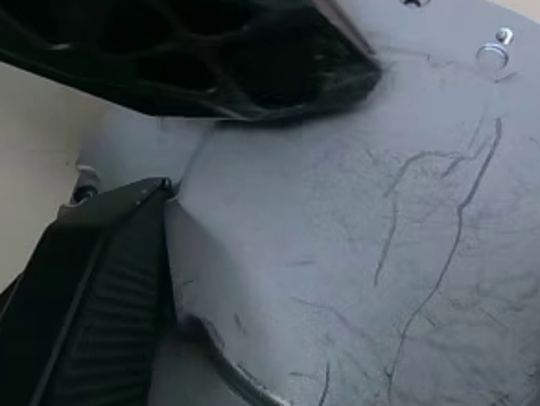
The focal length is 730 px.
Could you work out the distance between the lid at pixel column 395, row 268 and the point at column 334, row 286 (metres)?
0.008 metres
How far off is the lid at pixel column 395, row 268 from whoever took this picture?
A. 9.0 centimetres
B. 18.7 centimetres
A.
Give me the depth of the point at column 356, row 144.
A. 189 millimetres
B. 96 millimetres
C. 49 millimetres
B.
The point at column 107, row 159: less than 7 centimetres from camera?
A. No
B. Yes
A.
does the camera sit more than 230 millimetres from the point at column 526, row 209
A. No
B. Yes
A.
